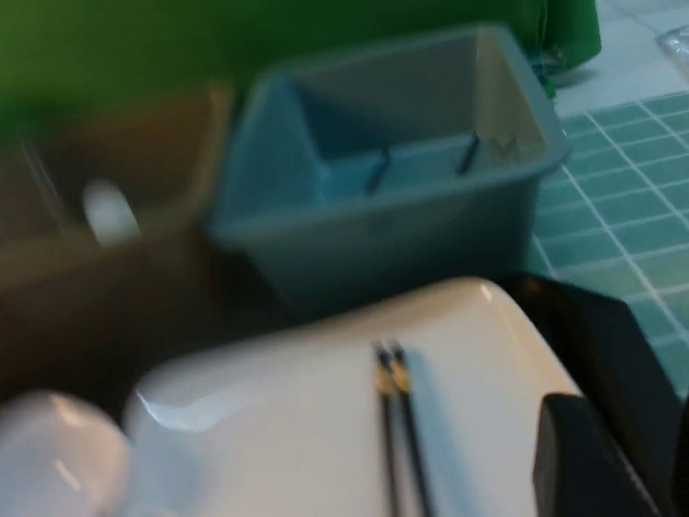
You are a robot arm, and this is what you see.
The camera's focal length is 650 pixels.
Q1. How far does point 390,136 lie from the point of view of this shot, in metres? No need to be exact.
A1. ~0.61 m.

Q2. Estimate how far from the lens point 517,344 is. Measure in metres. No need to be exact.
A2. ~0.34 m.

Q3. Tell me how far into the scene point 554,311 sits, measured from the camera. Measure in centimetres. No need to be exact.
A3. ~36 cm.

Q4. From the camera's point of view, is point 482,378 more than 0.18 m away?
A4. Yes.

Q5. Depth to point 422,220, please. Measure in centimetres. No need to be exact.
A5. ~38 cm.

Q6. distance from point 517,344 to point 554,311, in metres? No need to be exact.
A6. ~0.03 m.

